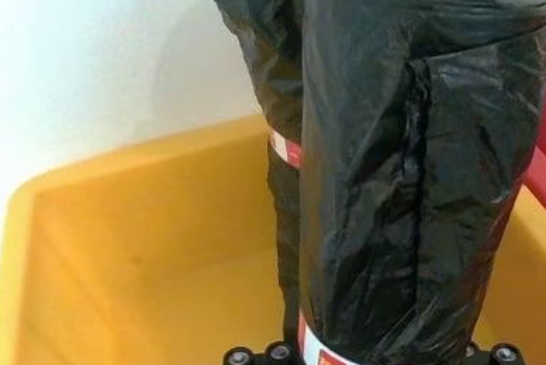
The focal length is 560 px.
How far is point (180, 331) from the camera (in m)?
0.247
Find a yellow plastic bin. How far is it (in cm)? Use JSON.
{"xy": [137, 269], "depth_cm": 25.7}
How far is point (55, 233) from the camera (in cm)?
22.0
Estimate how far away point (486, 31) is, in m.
0.080
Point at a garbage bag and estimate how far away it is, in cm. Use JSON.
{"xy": [428, 59], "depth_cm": 8.1}
